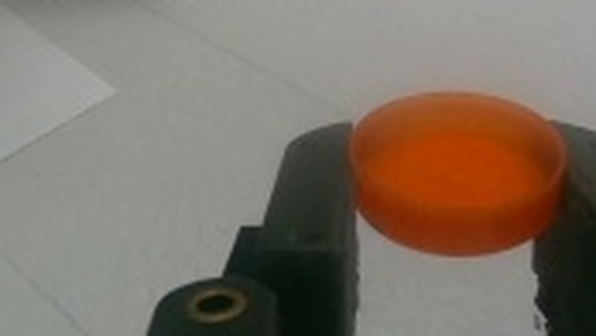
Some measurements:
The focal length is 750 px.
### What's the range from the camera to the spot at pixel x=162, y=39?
25.2 centimetres

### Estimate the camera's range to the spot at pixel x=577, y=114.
20.9 centimetres

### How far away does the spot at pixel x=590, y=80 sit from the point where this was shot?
21.8 centimetres

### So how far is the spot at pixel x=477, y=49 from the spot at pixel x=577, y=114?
4.1 centimetres

